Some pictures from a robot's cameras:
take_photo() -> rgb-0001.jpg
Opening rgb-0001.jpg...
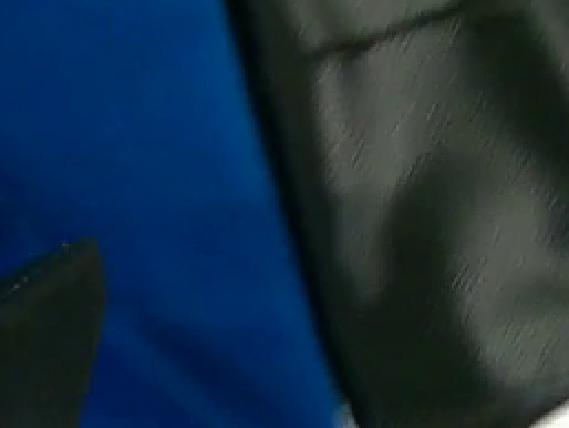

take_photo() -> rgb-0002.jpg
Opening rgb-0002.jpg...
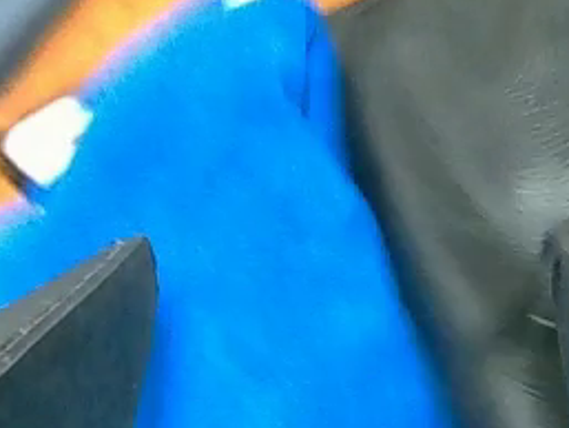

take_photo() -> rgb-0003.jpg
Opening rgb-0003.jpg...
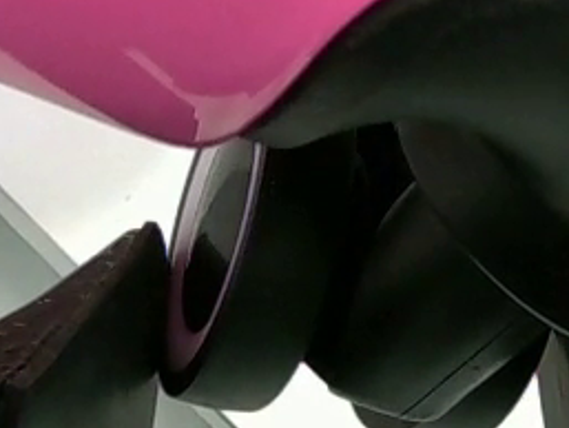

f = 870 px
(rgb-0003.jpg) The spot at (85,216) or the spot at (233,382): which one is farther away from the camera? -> the spot at (85,216)
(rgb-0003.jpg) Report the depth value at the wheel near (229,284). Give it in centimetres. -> about 11.8 cm
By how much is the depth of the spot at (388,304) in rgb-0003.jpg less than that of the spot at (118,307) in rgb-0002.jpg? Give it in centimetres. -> 2.3 cm
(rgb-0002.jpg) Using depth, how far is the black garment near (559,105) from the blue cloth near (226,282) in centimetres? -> about 9.1 cm
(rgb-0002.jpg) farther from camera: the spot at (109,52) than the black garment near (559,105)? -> yes
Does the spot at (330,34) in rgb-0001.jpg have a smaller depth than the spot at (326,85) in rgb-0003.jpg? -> no
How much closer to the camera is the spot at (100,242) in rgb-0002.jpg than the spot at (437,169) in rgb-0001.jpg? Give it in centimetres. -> 3.4 cm
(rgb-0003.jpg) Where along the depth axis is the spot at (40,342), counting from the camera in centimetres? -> about 10.4 cm
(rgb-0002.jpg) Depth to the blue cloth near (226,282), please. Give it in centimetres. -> about 17.8 cm
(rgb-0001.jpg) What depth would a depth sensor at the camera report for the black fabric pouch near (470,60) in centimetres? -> about 21.7 cm
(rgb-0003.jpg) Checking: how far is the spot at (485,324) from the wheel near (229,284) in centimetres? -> about 3.4 cm
